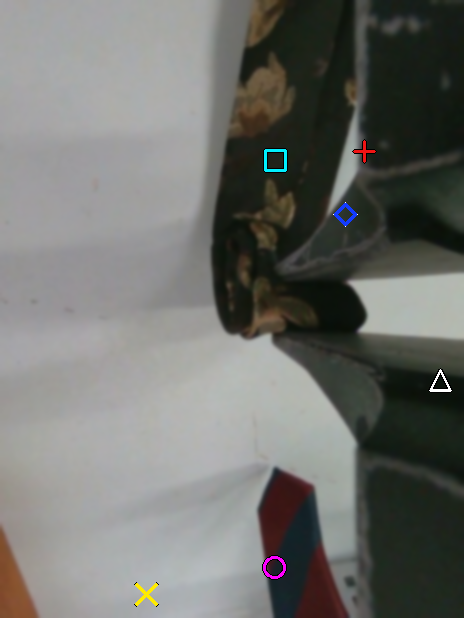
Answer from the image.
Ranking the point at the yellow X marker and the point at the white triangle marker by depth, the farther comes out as the point at the yellow X marker.
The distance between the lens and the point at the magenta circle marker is 19.8 cm.
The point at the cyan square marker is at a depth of 16.3 cm.
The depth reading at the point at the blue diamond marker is 8.3 cm.
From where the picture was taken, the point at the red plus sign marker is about 3.4 cm away.
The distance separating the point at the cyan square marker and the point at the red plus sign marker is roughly 13.7 cm.
